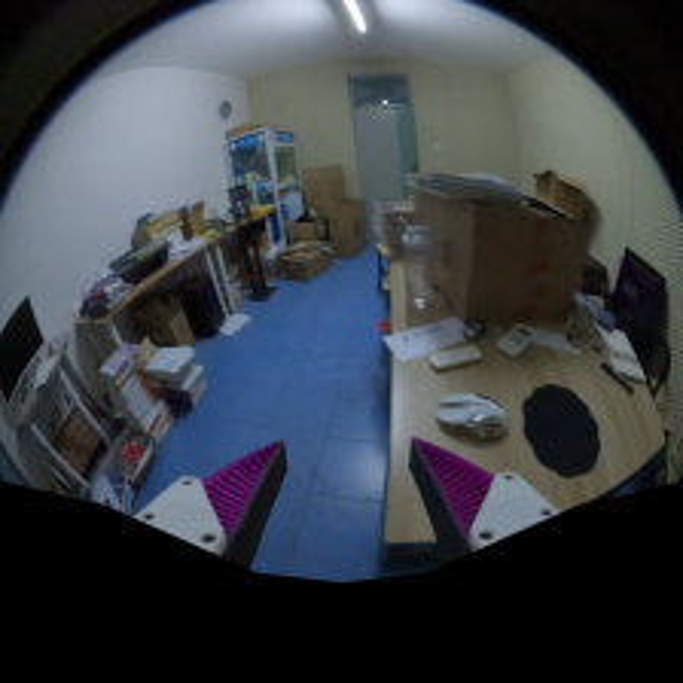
What is the true 3D distance from the grey mouse @ [468, 416] to the blue floor @ [291, 367]? Report lengths in feet.
4.6 feet.
Which of the blue floor @ [291, 367] and the grey mouse @ [468, 416] is the camera farther from?
The blue floor.
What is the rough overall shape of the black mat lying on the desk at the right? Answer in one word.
Round
I'd like the distance from the camera to pixel [248, 425]. Report lengths in feet.
4.4 feet.
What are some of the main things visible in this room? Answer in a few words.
Desks, cardboard boxes, monitors, shelves, papers, a door
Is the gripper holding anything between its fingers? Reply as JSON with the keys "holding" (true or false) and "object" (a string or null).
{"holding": false, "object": null}
Give me the range from the camera to the wooden desk @ [416, 400]. Report lengths in feet.
1.5 feet.
